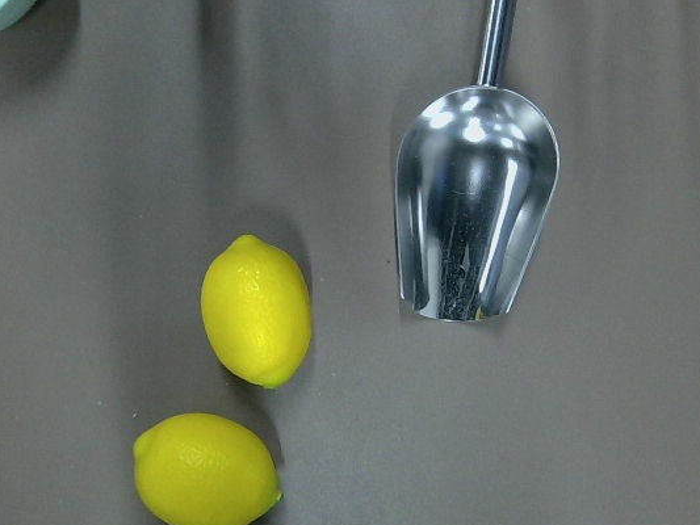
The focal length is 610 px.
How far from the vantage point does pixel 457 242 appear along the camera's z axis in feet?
1.245

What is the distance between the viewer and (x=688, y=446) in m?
0.408

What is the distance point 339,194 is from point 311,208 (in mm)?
20

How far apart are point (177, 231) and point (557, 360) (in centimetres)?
26.7

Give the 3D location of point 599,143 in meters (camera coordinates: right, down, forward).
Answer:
(0.166, -0.079, 0.403)

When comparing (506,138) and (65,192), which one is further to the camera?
(65,192)

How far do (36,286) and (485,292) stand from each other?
293mm

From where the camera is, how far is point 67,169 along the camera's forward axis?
1.312 ft

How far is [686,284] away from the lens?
0.406 meters

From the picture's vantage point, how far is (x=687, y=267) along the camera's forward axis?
1.331 feet

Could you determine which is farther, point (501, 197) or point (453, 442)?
point (453, 442)

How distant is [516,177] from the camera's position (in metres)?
0.369

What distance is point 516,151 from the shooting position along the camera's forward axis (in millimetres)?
364

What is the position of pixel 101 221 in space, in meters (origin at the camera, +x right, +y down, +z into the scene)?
(-0.163, -0.027, 0.401)

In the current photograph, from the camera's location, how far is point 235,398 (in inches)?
15.90

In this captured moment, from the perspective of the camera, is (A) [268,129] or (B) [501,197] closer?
(B) [501,197]

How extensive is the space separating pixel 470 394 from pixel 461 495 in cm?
6.9

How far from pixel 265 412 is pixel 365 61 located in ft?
0.795

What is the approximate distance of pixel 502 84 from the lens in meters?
0.402

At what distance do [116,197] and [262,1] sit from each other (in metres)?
0.160

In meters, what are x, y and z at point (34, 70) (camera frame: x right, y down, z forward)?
(-0.206, -0.126, 0.399)
